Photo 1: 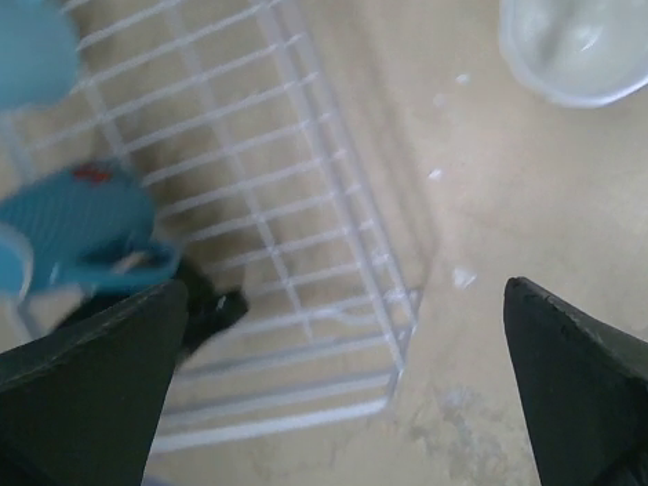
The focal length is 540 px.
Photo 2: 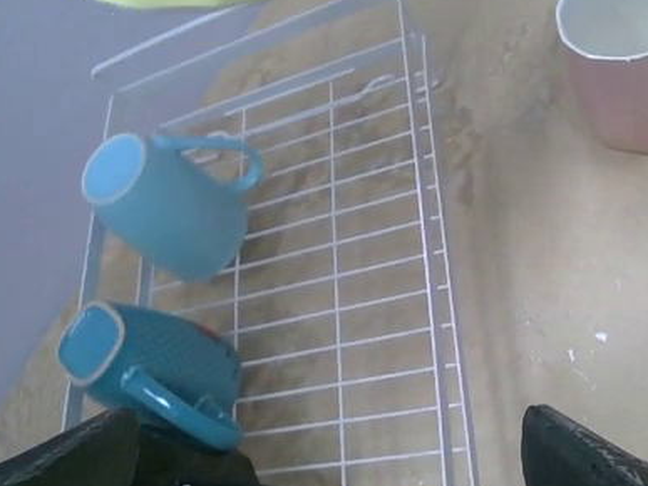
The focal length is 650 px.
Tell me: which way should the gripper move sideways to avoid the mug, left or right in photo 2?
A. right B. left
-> B. left
